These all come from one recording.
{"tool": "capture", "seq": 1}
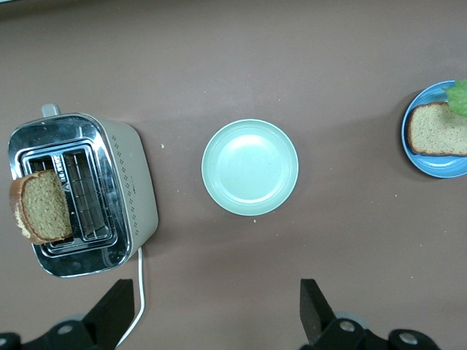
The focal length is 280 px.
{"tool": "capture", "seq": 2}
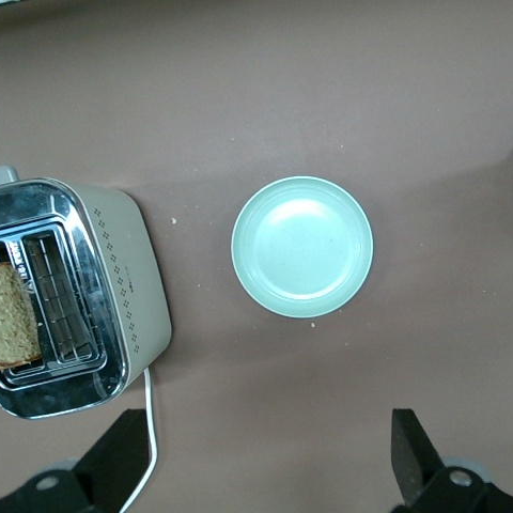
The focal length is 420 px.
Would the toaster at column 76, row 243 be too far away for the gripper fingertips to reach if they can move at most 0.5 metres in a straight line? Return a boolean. false
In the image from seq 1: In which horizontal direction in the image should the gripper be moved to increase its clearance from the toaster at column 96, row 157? right
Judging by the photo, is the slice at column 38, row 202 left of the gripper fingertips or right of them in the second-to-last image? left
